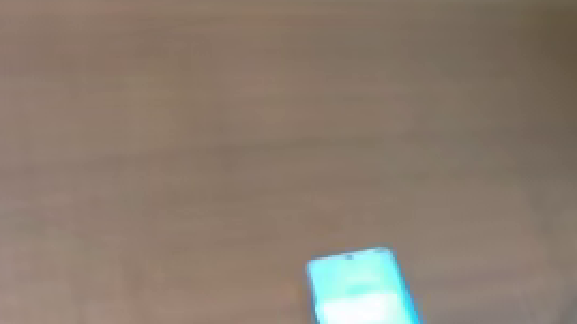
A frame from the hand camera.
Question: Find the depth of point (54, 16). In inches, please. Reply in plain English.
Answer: 23.5in.

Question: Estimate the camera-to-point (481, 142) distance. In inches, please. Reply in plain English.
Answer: It's 24.4in away.

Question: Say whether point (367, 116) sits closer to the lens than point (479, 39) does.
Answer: yes

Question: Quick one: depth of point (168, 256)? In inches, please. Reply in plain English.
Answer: Estimated at 19.0in.

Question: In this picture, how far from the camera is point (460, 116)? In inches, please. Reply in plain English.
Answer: I'd say 25.0in.

